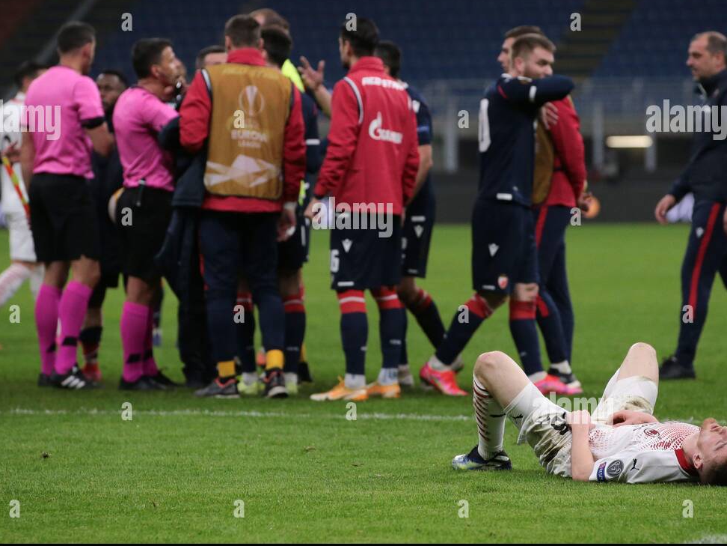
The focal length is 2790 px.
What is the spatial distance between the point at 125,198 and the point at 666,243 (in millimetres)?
29816

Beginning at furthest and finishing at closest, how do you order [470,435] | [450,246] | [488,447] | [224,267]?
[450,246], [224,267], [470,435], [488,447]

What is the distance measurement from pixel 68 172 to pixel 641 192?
3897 centimetres

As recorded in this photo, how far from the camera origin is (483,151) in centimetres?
1681

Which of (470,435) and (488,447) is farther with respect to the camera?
(470,435)

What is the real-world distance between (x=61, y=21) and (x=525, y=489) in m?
62.8

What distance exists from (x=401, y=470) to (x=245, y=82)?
16.4 ft

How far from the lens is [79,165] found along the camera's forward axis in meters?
17.8

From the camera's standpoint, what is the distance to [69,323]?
1784 centimetres

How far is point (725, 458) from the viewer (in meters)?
10.4

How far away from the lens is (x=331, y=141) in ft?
53.6

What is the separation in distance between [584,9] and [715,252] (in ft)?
168

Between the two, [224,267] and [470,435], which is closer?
[470,435]

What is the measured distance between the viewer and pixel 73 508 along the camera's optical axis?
1031 cm

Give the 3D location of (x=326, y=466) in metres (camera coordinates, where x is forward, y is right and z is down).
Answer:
(12.18, -0.16, 0.84)

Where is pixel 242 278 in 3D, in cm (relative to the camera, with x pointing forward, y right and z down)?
(1734, -75, 3)

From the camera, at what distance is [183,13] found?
71997 mm

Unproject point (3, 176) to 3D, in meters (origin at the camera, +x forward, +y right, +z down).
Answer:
(25.92, -3.35, -0.90)

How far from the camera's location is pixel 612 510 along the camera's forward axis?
9948mm

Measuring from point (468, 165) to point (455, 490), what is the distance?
49366 mm

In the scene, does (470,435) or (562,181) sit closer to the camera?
(470,435)

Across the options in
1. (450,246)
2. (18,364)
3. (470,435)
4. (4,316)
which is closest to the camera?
(470,435)
